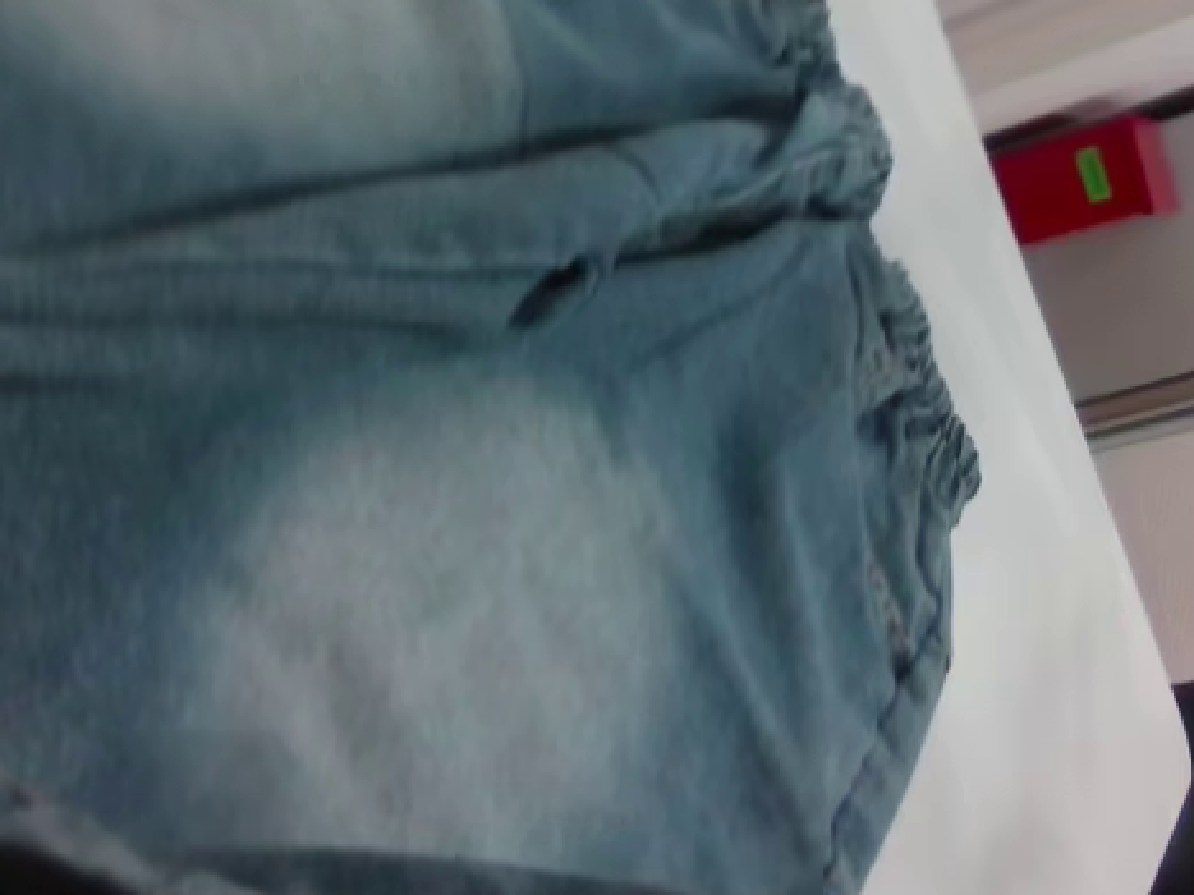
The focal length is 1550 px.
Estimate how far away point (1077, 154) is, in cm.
235.5
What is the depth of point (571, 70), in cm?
39.0
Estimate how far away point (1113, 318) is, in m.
2.404
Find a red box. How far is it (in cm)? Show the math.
Location: (1105, 172)
Edge pixels: (1072, 131), (1096, 226)
Span in pixels = √((1096 − 1072)² + (226 − 131)²) = 98 px
Physical span ≈ 14.6 cm
Depth = focal length × physical span ÷ span in pixels = 1550 × 14.6 ÷ 98 = 230.9 cm
